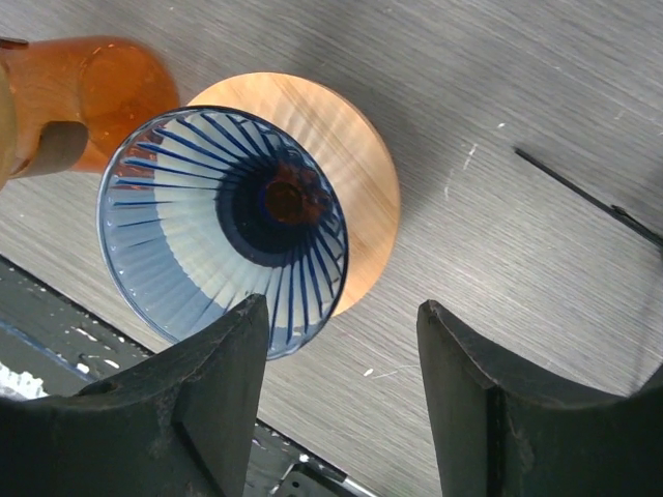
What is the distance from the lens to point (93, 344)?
0.398 m

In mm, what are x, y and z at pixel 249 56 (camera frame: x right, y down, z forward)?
(-52, -122, 287)

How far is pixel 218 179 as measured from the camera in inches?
8.04

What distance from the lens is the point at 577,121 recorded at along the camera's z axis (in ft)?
0.814

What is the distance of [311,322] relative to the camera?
16.7cm

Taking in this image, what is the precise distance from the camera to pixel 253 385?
0.124m

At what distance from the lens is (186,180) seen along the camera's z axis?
0.195 meters

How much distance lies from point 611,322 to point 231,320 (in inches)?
10.18

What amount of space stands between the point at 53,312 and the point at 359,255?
1.068 ft

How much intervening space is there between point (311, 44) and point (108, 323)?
286 millimetres

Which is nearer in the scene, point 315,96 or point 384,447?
point 315,96

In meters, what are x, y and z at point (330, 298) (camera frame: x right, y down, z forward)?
(0.000, 0.018, 0.160)

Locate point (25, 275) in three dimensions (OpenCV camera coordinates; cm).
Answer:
(-26.4, 2.4, 39.6)

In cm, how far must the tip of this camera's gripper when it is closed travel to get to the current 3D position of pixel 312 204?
7.3

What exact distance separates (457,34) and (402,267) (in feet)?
0.478

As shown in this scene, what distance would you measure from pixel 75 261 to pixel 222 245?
0.224 meters

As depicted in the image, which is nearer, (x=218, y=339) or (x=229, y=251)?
(x=218, y=339)

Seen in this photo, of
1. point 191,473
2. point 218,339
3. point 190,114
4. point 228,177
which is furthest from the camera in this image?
point 228,177

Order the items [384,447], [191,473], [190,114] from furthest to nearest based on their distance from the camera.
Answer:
[384,447] > [190,114] > [191,473]

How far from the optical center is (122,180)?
16.8 cm

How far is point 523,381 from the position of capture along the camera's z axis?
77mm

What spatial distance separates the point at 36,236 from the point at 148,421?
387mm

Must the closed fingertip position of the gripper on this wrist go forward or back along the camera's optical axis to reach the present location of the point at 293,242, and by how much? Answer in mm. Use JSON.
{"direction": "forward", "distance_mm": 66}

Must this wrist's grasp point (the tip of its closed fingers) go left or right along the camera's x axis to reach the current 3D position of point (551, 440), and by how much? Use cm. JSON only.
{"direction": "right", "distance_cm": 2.2}

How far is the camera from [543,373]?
0.083 metres

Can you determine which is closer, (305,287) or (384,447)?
(305,287)

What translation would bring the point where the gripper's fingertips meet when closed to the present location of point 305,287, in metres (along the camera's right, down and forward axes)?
(-0.014, -0.004, 0.038)
